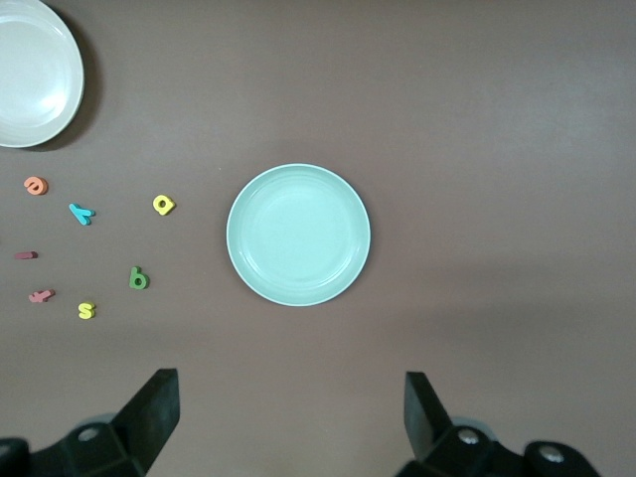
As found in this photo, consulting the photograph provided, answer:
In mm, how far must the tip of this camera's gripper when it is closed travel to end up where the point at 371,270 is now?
408

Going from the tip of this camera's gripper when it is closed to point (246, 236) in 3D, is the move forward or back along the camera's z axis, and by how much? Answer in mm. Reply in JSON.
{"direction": "forward", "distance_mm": 385}

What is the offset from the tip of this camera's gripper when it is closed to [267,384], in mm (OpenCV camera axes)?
(-71, 162, 428)

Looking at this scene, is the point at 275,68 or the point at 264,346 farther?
the point at 264,346

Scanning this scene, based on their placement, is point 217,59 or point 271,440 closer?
point 217,59

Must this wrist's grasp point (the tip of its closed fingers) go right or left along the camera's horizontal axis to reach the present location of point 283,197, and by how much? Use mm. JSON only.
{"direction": "left", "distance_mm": 41}

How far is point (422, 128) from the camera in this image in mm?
533

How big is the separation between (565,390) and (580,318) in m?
0.114

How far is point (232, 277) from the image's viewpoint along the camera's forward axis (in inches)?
22.38

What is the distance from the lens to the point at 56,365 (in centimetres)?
59.5

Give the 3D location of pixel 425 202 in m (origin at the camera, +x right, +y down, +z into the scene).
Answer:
(0.150, -0.054, 0.547)

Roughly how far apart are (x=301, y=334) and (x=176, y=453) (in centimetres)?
28.8

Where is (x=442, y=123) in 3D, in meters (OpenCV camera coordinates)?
(0.169, -0.161, 0.531)

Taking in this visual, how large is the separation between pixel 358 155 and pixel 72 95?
400 mm

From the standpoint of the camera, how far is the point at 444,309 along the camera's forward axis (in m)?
0.568

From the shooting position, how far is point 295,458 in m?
0.609

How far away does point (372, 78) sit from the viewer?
20.64 inches

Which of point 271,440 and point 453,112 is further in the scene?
point 271,440

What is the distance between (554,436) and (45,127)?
0.881 metres

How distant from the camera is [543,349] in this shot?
1.884 feet

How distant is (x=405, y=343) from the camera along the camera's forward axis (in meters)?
0.577

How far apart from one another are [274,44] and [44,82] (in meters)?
0.324

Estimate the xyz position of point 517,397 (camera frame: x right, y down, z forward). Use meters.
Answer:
(0.302, 0.241, 0.585)

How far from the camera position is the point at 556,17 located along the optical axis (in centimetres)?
50.9

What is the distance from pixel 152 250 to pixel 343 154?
0.312m
